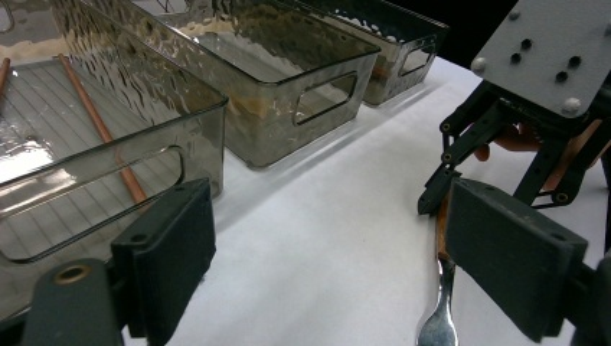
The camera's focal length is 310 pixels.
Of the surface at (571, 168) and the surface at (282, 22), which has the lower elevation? surface at (282, 22)
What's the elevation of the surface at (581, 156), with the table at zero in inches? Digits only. 3.5
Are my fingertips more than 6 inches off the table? No
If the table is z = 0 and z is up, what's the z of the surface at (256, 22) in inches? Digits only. 1.6
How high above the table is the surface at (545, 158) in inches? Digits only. 3.1
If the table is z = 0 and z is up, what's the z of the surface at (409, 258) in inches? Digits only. 0.0
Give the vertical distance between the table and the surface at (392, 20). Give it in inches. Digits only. 2.3
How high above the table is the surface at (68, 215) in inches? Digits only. 0.0
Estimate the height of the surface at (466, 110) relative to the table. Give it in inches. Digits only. 3.1
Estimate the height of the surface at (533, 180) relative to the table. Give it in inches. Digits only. 2.6
